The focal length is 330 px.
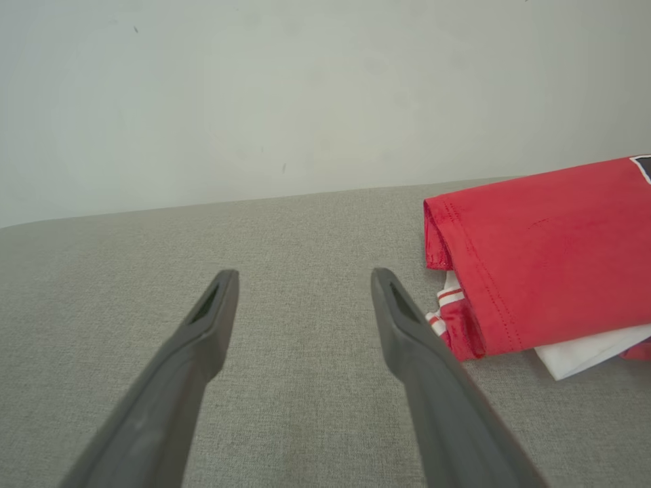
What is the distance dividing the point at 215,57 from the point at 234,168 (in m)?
0.175

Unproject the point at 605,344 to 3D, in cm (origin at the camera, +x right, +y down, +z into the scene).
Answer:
(14.3, 5.2, 17.0)

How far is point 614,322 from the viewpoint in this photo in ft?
0.550

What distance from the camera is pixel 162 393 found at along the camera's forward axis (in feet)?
0.207

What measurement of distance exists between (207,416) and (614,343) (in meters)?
0.227

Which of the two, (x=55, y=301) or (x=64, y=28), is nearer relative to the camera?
(x=55, y=301)

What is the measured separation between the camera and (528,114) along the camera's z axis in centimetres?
51.7

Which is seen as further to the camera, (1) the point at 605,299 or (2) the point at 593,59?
(2) the point at 593,59

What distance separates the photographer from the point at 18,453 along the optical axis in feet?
0.636

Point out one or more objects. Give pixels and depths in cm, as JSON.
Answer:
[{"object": "garment", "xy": [573, 251], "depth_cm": 20.1}]

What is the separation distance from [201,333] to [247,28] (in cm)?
51.9

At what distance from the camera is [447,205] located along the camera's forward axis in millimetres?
271

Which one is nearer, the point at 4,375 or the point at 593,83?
the point at 4,375

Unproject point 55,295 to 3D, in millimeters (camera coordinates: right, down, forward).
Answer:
(-261, 50, 308)

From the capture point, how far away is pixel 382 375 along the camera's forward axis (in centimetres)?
20.6

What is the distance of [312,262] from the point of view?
303mm

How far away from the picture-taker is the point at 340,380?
0.206 meters

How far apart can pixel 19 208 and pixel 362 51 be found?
2.399 feet
